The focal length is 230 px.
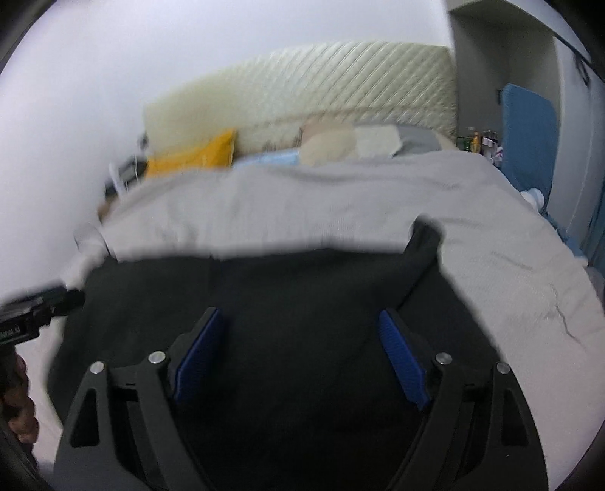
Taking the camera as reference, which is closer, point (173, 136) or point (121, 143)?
point (173, 136)

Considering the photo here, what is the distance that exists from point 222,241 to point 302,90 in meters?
0.849

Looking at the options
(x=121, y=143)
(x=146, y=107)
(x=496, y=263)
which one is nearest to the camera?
(x=496, y=263)

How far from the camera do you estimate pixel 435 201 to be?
0.488 m

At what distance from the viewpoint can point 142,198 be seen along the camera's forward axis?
89.4cm

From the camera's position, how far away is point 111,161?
125.2 cm

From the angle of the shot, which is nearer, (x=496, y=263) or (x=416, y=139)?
(x=496, y=263)

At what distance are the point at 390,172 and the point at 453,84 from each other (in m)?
0.752

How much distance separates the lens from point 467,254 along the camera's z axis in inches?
14.09

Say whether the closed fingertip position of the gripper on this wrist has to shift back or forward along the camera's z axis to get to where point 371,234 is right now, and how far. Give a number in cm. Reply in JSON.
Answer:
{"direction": "forward", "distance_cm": 33.1}

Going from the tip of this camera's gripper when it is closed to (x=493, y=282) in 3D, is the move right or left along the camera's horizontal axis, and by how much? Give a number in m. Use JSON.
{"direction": "right", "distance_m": 0.336}

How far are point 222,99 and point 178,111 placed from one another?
0.297 metres

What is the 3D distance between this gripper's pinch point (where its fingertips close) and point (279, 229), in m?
0.412

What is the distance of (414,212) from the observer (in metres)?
0.476

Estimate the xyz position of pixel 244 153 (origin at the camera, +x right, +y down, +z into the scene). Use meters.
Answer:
(-0.295, -0.522, 1.149)

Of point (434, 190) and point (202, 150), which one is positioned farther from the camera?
point (202, 150)

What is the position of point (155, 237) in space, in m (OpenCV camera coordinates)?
(-0.451, -0.039, 0.628)

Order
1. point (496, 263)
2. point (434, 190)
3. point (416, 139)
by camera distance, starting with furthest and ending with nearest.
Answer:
point (416, 139)
point (434, 190)
point (496, 263)

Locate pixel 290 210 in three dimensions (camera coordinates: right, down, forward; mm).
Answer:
(-24, -99, 582)

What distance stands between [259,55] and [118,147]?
1.303 metres

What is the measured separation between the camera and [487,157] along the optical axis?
0.856 m

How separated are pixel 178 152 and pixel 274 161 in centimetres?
68.6

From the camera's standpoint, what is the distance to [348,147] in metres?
0.795

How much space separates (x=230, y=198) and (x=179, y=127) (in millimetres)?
841

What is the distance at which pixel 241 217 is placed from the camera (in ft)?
1.955

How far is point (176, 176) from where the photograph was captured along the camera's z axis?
2.998 feet

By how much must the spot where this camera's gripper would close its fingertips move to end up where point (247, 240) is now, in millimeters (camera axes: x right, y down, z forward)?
(-119, -58, 392)
